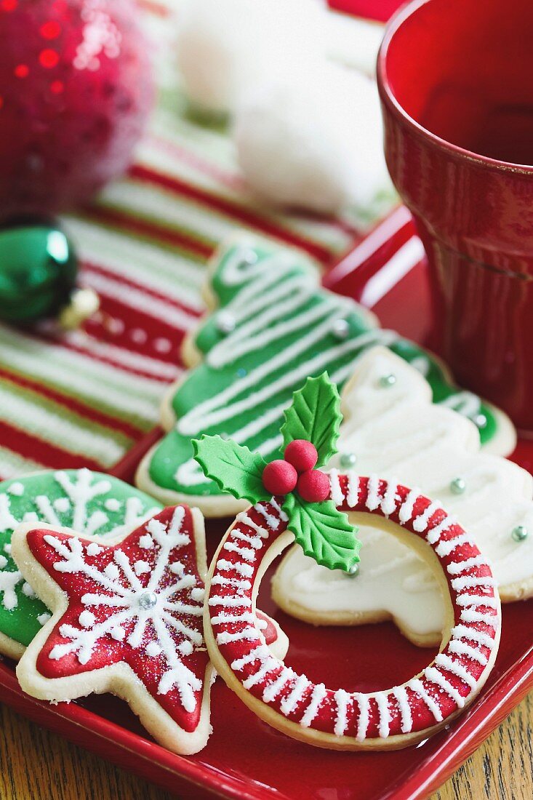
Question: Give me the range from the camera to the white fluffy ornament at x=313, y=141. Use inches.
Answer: 19.0 in

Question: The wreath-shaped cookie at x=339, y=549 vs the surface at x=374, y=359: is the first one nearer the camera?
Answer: yes

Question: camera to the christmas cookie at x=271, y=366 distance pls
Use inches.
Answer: 16.7 in

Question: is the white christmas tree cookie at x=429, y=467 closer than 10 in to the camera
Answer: no

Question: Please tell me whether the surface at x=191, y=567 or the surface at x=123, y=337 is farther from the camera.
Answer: the surface at x=123, y=337

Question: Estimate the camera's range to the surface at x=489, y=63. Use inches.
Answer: 16.4 in

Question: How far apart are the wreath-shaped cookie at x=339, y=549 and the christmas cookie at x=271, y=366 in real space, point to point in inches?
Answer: 3.5 in

